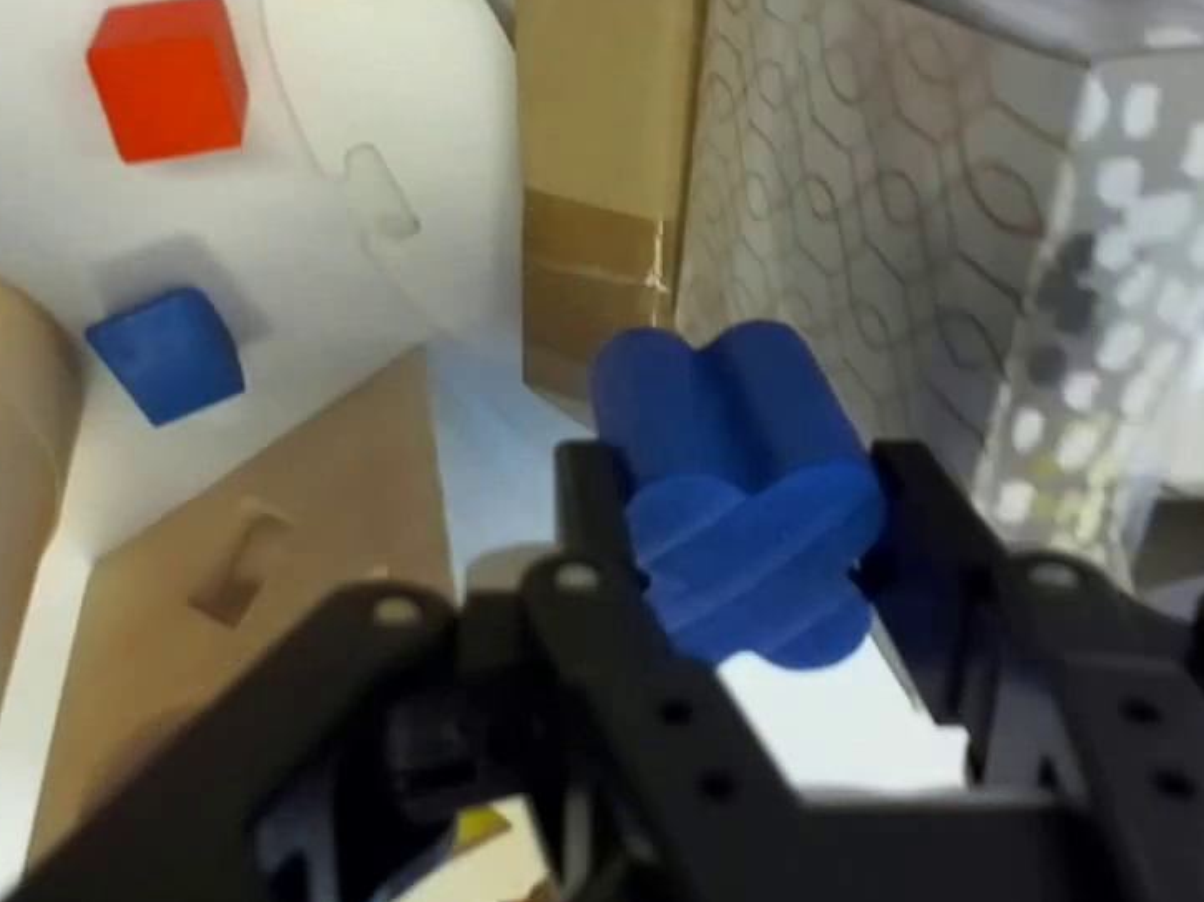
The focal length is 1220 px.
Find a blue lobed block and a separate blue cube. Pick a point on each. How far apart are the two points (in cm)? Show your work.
Blue lobed block: pixel (756, 580), depth ~ 15.5 cm
Separate blue cube: pixel (171, 354), depth ~ 33.0 cm
Difference across the image ~ 12.8 cm
Depth difference = 33.0 - 15.5 = 17.5 cm
Straight-line distance = sqrt(difference across the image**2 + depth difference**2) = sqrt(12.8**2 + 17.5**2) = 21.7 cm
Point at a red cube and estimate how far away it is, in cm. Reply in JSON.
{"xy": [171, 82], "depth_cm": 27.7}
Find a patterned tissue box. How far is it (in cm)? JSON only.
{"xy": [939, 196], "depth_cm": 17.8}
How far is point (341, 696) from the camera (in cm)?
10.6
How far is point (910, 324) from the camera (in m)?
0.190
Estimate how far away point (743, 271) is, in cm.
25.7
